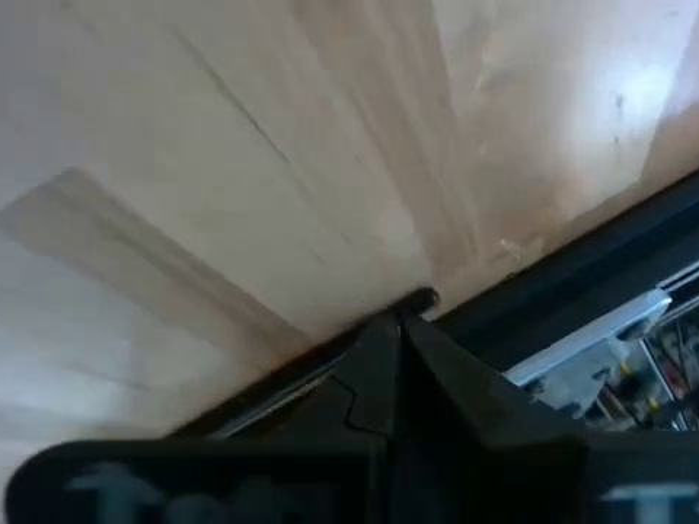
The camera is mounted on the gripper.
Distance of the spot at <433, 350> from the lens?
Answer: The spot at <433, 350> sits 3.3 inches from the camera.
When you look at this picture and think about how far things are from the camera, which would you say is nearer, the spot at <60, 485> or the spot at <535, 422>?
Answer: Looking at the spot at <60, 485> and the spot at <535, 422>, the camera sits closer to the spot at <60, 485>.
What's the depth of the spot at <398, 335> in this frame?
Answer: The spot at <398, 335> has a depth from the camera of 3.6 inches.
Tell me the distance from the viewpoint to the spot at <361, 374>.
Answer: The distance from the camera to the spot at <361, 374> is 2.9 inches.
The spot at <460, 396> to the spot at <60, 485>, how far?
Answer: From the spot at <460, 396> to the spot at <60, 485> it is 2.0 inches.
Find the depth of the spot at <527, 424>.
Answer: The distance from the camera to the spot at <527, 424> is 2.4 inches.
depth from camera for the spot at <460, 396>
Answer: The spot at <460, 396> has a depth from the camera of 2.7 inches.
